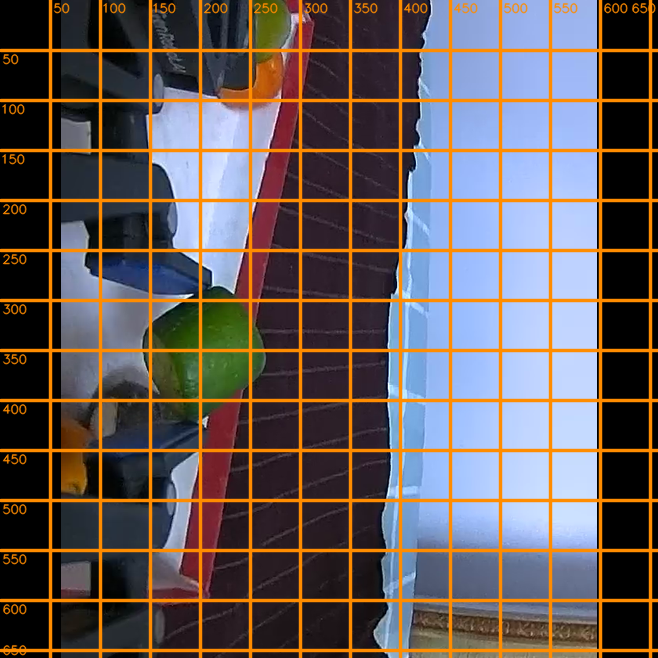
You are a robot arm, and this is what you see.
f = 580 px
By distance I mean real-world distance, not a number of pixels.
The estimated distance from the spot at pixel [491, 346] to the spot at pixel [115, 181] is 775 mm.
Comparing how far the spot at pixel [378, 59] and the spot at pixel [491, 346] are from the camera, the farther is the spot at pixel [491, 346].
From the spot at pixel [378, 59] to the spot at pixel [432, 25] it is 693 mm.
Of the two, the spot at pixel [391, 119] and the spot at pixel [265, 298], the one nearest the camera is the spot at pixel [265, 298].
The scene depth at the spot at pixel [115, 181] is 77 mm.
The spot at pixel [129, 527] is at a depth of 79 mm.
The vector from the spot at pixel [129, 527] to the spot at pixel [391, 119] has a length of 501 mm.
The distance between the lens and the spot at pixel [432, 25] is 1064 mm.
